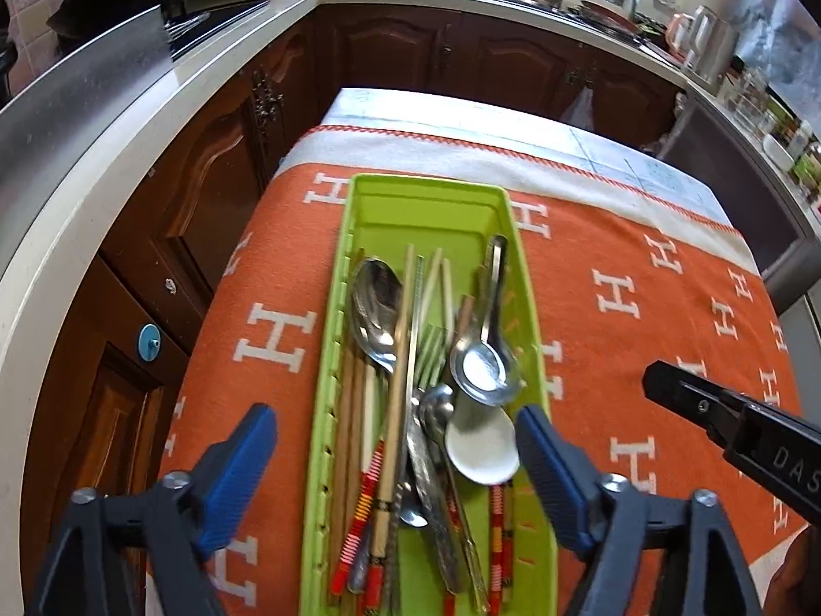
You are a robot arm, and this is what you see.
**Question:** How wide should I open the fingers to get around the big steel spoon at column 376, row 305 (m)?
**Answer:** 0.029 m.

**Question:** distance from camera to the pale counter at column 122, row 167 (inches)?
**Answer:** 7.7 in.

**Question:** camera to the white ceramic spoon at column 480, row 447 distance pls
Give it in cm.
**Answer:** 18.1 cm.

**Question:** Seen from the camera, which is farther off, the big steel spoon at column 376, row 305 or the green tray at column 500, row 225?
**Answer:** The green tray.

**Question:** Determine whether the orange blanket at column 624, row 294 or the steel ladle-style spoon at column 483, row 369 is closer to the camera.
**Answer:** The steel ladle-style spoon.

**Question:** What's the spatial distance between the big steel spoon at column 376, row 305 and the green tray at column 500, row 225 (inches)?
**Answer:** 4.6 in.

